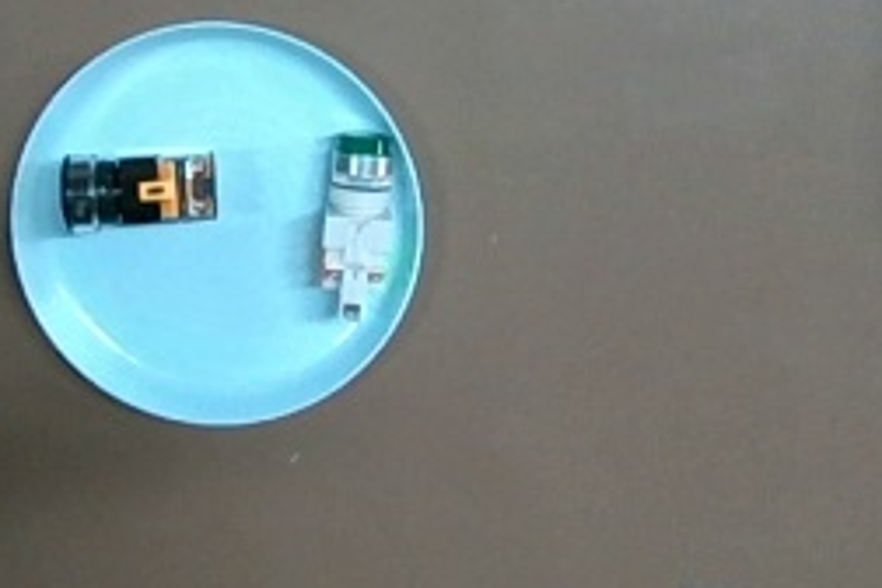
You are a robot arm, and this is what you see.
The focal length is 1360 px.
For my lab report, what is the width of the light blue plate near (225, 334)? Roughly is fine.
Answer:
7 inches.
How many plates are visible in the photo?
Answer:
There is one plate visible.
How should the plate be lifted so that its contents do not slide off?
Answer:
It should be kept level and lifted slowly with a secure hold on its rim.
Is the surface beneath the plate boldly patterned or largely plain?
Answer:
The surface is largely plain, with a brownish-grey colour and only a few tiny light specks.
